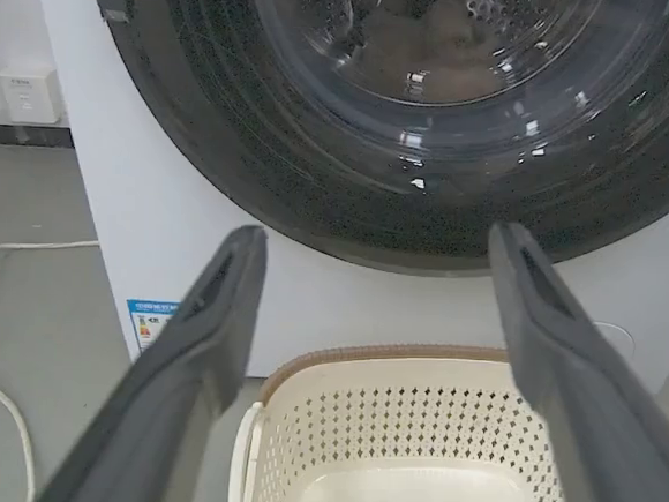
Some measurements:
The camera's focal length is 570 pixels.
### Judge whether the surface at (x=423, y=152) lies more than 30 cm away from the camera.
Yes.

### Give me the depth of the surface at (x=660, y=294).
54.5 cm.

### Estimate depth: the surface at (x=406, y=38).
44.7 cm.

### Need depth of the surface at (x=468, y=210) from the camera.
44.7 cm.

